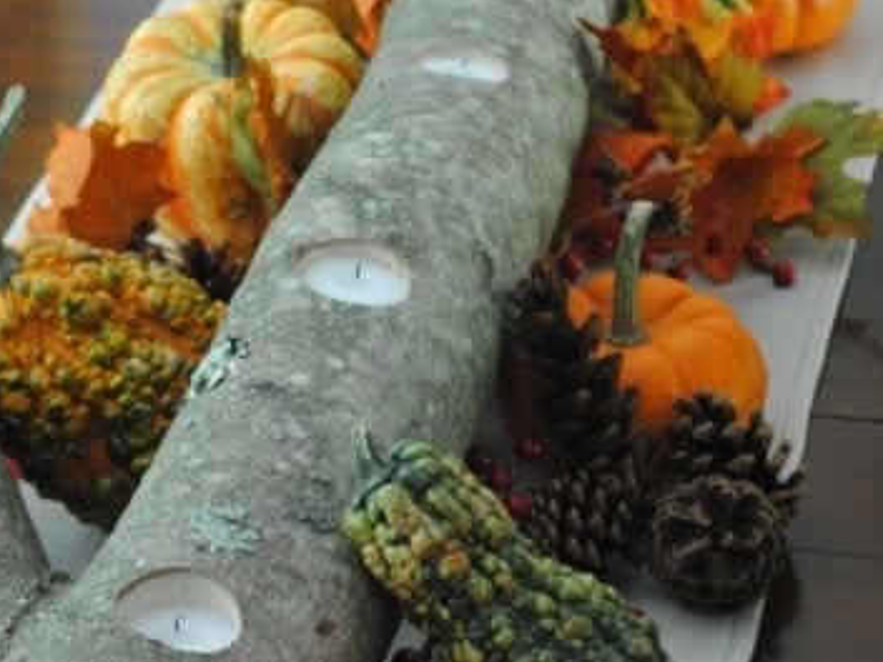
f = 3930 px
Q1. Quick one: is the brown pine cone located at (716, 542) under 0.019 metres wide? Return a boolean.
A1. False

